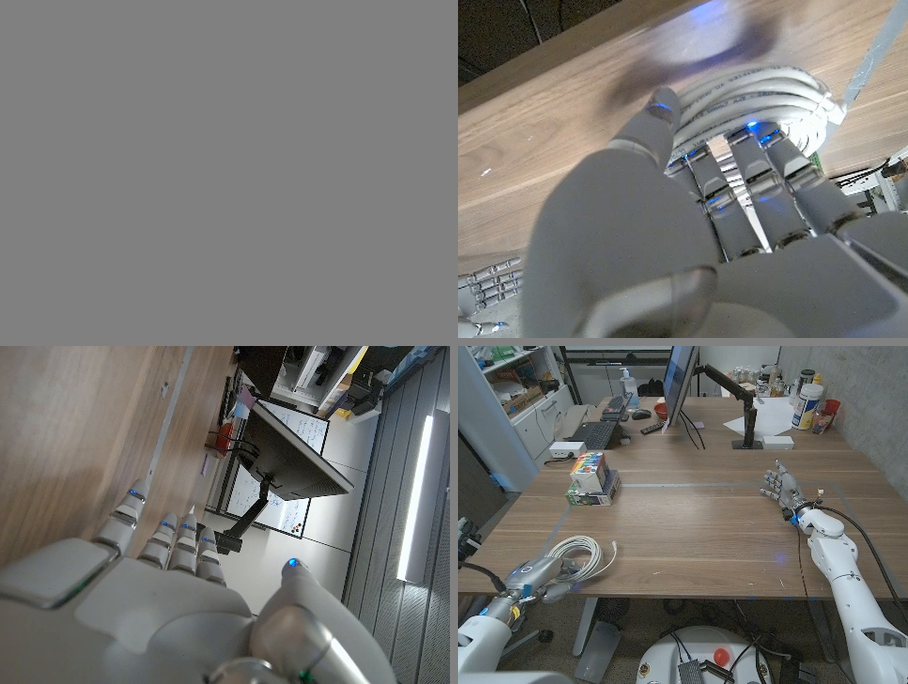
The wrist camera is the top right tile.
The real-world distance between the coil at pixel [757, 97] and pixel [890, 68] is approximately 20.0 centimeters.
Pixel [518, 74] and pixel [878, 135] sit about 51.0 centimeters from each other.
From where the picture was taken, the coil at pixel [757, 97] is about 13.3 centimeters away.
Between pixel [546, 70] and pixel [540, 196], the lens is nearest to pixel [546, 70].
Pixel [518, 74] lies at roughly 17.0 centimeters from the camera.
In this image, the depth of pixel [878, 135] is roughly 43.1 centimeters.
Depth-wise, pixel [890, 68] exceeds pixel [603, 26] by 8.8 centimeters.
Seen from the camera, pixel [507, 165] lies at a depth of 24.9 centimeters.
